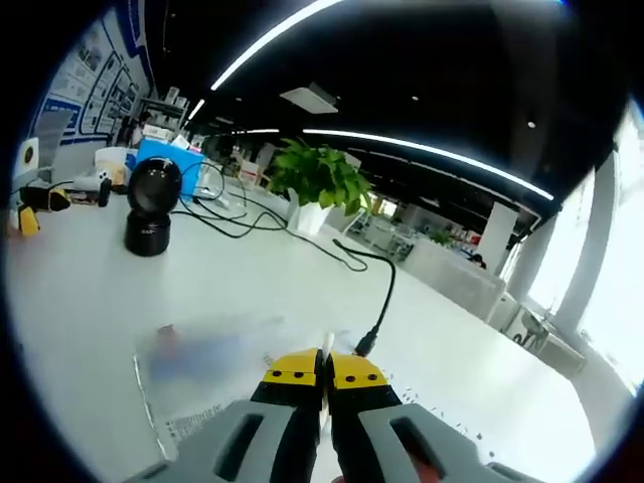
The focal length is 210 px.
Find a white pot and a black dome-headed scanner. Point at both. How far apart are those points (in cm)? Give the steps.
White pot: pixel (307, 218), depth ~ 70.5 cm
Black dome-headed scanner: pixel (155, 201), depth ~ 21.0 cm
Offset in the image plane ~ 15.9 cm
Depth offset = 70.5 - 21.0 = 49.5 cm
Distance = sqrt(offset in the image plane**2 + depth offset**2) = sqrt(15.9**2 + 49.5**2) = 52.0 cm
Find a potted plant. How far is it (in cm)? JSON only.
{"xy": [318, 178], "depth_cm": 62.7}
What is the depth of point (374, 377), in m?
0.08
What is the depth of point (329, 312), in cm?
31.7
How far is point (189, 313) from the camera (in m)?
0.18
